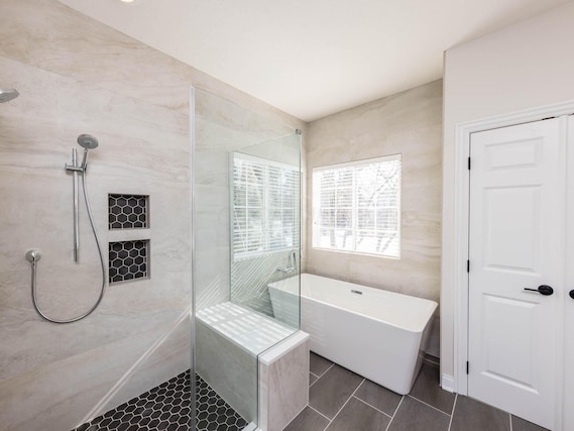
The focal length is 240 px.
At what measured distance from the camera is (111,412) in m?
1.71

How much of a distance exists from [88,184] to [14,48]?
0.83 m

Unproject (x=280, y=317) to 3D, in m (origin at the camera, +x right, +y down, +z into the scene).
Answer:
(-0.05, 0.82, 1.94)

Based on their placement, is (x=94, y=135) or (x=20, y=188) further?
(x=94, y=135)

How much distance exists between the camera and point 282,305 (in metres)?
1.99

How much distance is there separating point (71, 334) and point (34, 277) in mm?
450

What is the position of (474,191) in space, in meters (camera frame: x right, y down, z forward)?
(1.44, -0.19, 1.90)

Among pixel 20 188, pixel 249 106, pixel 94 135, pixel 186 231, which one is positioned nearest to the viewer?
pixel 20 188

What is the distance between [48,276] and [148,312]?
705 millimetres

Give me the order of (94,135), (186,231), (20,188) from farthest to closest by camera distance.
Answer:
(186,231) → (94,135) → (20,188)

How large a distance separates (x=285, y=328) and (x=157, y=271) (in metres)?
1.14

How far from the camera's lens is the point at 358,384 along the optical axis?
6.74ft

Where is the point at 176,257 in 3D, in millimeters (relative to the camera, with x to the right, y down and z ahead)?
(-969, 369, 2076)

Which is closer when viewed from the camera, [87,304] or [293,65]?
[87,304]

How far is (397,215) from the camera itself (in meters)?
2.79

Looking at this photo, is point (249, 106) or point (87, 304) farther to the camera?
point (249, 106)

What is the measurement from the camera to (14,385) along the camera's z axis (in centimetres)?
138

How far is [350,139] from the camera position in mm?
3129

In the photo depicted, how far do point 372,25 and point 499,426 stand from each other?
2.90 metres

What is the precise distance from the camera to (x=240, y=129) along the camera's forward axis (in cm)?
174

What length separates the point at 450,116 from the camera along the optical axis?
1989mm

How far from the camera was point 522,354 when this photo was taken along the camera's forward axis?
174 cm

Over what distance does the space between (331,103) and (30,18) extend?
2621 millimetres
